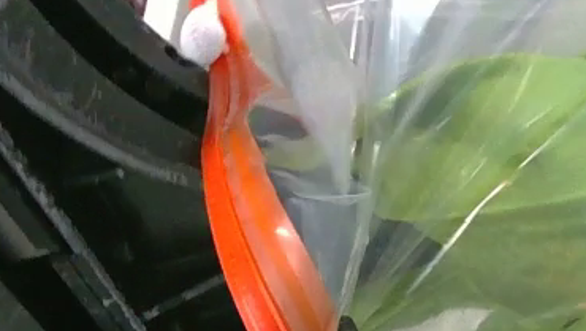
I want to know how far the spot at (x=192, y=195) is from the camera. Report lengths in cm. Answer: about 15.9 cm
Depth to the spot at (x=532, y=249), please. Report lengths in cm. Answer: about 27.8 cm
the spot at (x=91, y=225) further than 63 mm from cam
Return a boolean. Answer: true
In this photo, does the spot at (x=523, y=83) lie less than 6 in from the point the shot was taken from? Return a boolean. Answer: false
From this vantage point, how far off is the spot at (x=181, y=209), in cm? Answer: about 16.2 cm
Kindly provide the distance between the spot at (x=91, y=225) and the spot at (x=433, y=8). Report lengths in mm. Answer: about 231 mm
